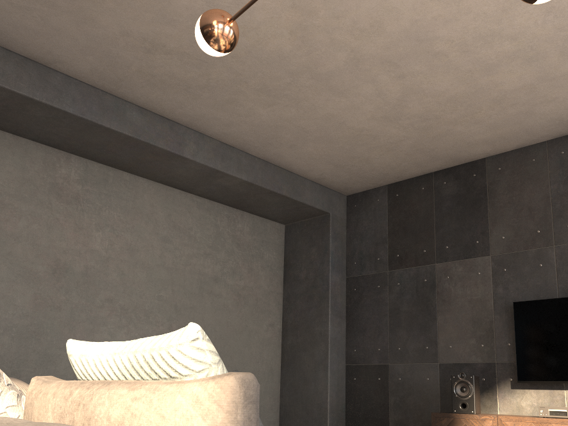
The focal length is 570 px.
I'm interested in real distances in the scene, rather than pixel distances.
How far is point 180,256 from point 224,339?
1033 mm

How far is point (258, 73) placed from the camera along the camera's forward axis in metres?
4.47

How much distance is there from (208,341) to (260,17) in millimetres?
3190

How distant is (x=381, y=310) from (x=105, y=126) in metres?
3.43

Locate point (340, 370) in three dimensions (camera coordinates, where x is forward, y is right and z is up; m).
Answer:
(6.25, 0.64, -1.77)

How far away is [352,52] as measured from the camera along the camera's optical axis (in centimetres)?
418

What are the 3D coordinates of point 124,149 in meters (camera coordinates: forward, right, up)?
(5.13, -1.43, 0.56)

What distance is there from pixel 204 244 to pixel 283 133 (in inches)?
61.9

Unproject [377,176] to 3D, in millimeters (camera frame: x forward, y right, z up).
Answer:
(6365, 1040, 395)

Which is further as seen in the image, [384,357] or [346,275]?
[346,275]

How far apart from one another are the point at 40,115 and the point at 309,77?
2136 mm

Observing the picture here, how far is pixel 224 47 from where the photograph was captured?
8.21 ft

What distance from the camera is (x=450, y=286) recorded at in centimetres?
569

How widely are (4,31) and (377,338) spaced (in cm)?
447

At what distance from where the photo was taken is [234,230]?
6519 millimetres

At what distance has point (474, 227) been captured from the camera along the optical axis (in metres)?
5.68

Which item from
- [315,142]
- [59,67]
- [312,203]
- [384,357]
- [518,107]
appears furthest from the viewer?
[312,203]

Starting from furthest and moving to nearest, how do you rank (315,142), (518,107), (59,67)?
(315,142), (518,107), (59,67)

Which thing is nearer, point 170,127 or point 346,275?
point 170,127

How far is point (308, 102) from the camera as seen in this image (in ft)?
16.0

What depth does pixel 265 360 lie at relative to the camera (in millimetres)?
6454

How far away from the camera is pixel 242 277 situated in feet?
21.2

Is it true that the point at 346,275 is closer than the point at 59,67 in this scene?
No
